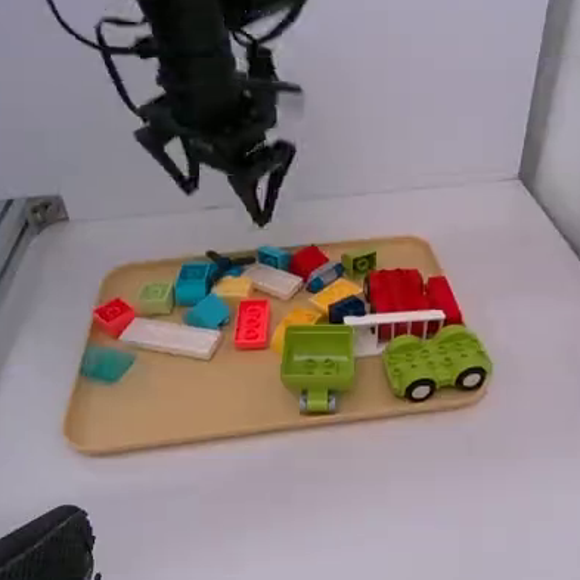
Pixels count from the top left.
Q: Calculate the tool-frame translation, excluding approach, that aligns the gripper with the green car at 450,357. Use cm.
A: right by 7.5 cm, down by 18.7 cm
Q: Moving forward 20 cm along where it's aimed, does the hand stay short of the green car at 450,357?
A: yes
